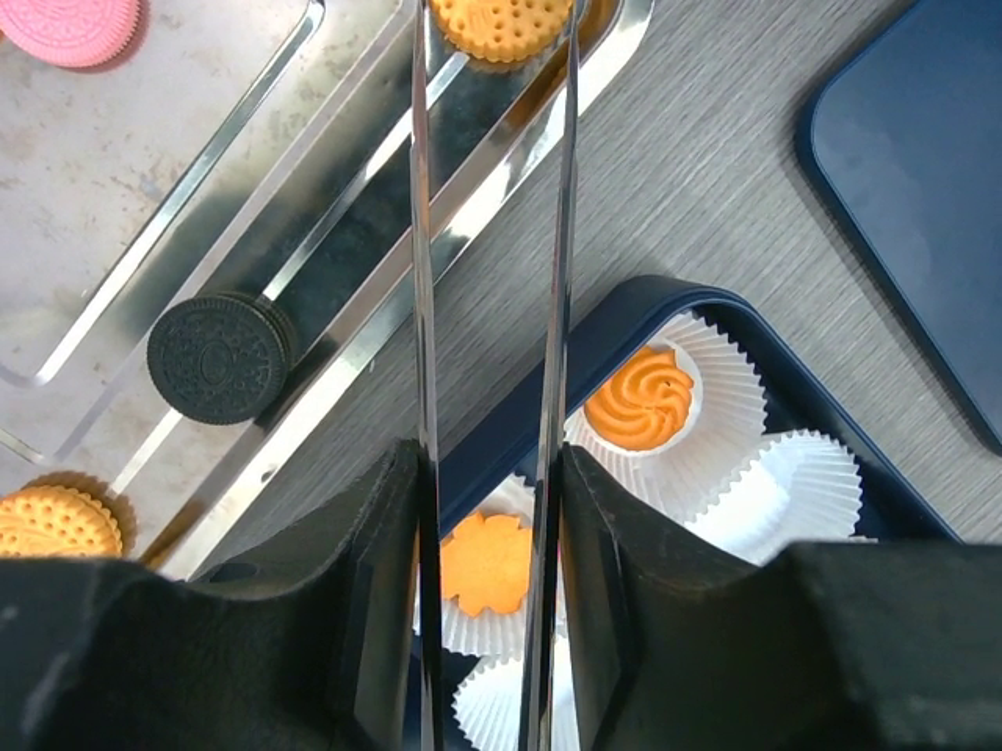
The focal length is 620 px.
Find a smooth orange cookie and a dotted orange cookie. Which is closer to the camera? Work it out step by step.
Smooth orange cookie: pixel (489, 551), depth ≈ 23.2 cm
Dotted orange cookie: pixel (492, 30), depth ≈ 19.6 cm
Compare the depths: 19.6 < 23.2
Closer: dotted orange cookie
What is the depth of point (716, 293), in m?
0.175
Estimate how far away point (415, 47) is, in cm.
20.4
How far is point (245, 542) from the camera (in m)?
0.242
